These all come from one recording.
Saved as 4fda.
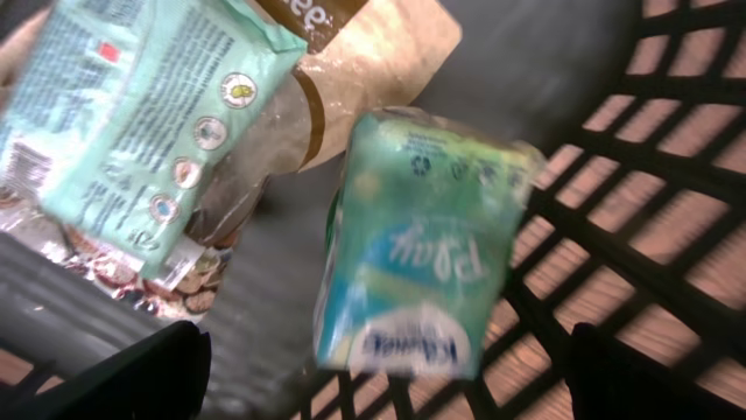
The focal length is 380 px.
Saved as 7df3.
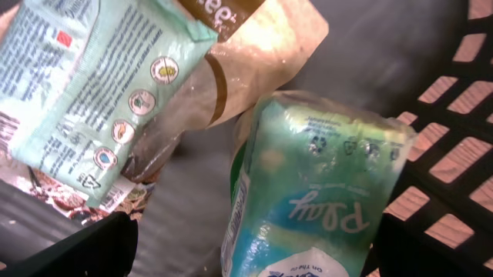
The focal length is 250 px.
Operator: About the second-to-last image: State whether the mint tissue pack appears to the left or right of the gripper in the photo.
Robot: left
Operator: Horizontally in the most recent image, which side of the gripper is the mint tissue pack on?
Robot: right
